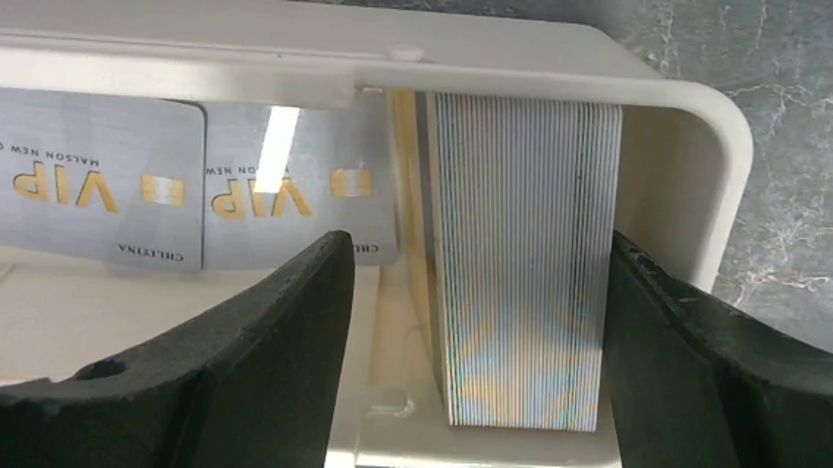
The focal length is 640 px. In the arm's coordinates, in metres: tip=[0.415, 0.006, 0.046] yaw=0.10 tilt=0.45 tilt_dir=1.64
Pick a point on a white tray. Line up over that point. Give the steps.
White tray: pixel (684, 143)
Going straight down, the gripper lands at: (471, 245)
Error right in the picture ≈ 0.040 m
Error up in the picture ≈ 0.034 m
Picture right, in the arm's axes = (cos(yaw), sin(yaw)) = (cos(0.10), sin(0.10)) = (0.995, 0.100)
Picture up, in the arm's axes = (-sin(yaw), cos(yaw)) = (-0.100, 0.995)
Move = error right × picture right + error up × picture up = 0.040 × (0.995, 0.100) + 0.034 × (-0.100, 0.995) = (0.036, 0.038) m
Goal = tip + move = (0.415, 0.006) + (0.036, 0.038) = (0.451, 0.044) m
Distance to move = √(0.036² + 0.038²) = 0.052 m
Already lined up (within 0.02 m)? 0.052 ≥ 0.02, so no
